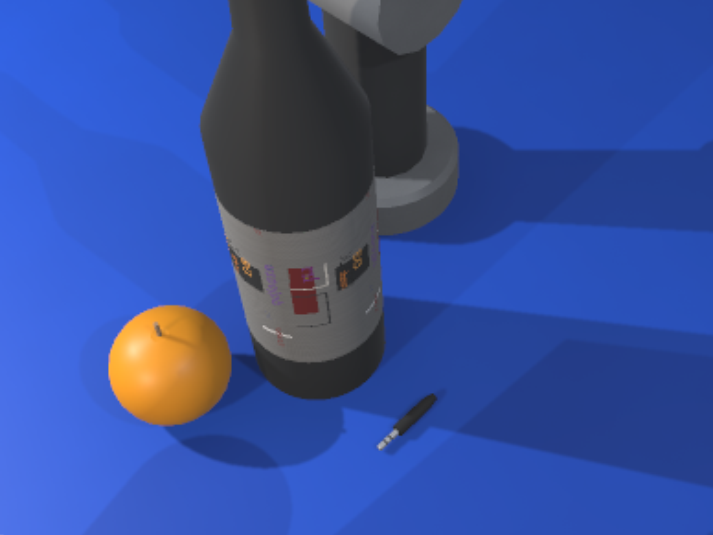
Operator: how far away is the bottle at [291, 157] from the camera in this shot
(in mm)
Robot: around 435 mm
Operator: Work out how far the spot at [147, 285] is from the camera's viewpoint. (in mm)
Robot: around 643 mm
Operator: Along the viewing direction, how far away is the spot at [113, 530] in mm?
Robot: around 551 mm
Operator: Estimate the camera's range to the spot at [339, 17]. (in mm)
Robot: around 535 mm
Operator: What's the distance to the spot at [524, 521] from the camera position in mm?
Robot: around 539 mm
Operator: Compute the depth of the spot at [339, 333] in camera coordinates. (in mm)
Robot: around 541 mm
Operator: Distance between the bottle at [291, 157] and the spot at [339, 333] please
(in mm)
Robot: around 134 mm
